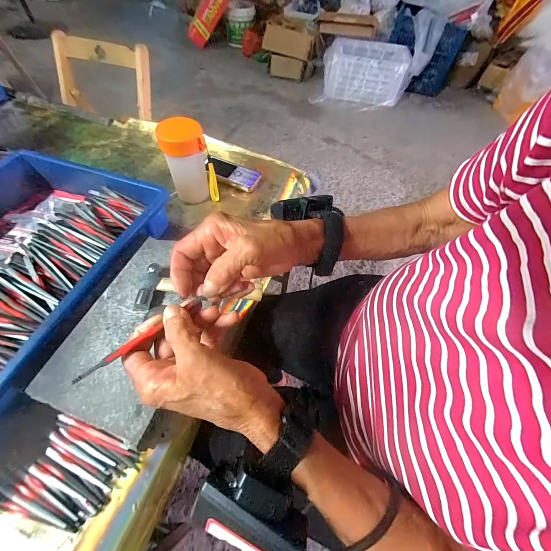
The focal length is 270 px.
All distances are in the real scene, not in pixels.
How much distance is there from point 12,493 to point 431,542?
36.9 centimetres

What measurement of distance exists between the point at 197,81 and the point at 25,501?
9.007 feet

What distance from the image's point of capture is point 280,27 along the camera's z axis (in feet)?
6.86

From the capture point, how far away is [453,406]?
0.18 meters

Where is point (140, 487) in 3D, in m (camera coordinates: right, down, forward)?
(-0.142, 0.223, 0.288)

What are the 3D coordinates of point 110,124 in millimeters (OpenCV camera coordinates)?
(-390, -356, 644)

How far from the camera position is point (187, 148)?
426mm

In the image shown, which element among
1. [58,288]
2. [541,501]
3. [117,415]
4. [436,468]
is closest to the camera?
[541,501]

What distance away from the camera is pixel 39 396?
27.5 cm

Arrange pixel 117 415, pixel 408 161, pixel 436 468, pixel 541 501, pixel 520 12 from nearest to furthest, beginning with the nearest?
pixel 541 501 → pixel 436 468 → pixel 117 415 → pixel 408 161 → pixel 520 12

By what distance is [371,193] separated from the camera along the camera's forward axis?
55.71 inches

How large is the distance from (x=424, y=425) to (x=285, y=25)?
2778 millimetres

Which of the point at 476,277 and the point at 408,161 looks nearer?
the point at 476,277

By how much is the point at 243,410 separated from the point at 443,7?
9.106 feet

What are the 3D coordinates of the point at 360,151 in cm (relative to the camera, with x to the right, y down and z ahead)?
(51.4, -74.7, 165.3)

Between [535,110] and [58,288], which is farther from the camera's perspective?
[58,288]

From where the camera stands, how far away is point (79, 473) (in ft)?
0.91

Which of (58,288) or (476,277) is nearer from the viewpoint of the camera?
(476,277)

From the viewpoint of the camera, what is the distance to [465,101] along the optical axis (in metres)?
1.97

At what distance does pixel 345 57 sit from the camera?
71.71 inches

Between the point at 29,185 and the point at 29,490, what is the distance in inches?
17.97

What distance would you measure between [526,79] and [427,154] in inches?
30.12

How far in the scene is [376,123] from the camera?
6.071 ft
